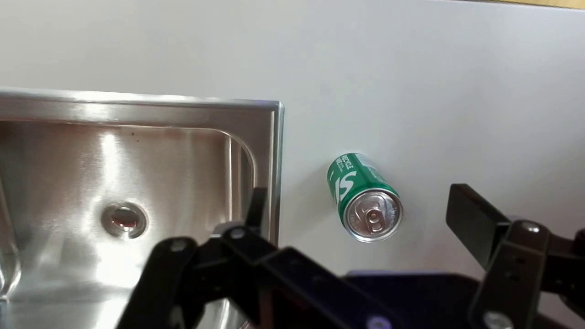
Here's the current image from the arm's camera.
> Determine whether the spot at pixel x=49, y=95 is positioned at a distance of less than 20 cm from the camera.
No.
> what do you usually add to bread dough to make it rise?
yeast
> How much greater is the camera distance to the spot at pixel x=84, y=133 than to the green can at x=363, y=194 in centimetres? Tell me briefly.
10.6 cm.
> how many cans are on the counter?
just one
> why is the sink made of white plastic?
it isn't white plastic, the sink is shiny silver metal.
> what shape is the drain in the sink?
round
> Okay, how far behind the spot at pixel x=322, y=137 does the spot at pixel x=458, y=259 sit in centimetres? Tell me briefly.
The spot at pixel x=458, y=259 is farther by 6.4 cm.
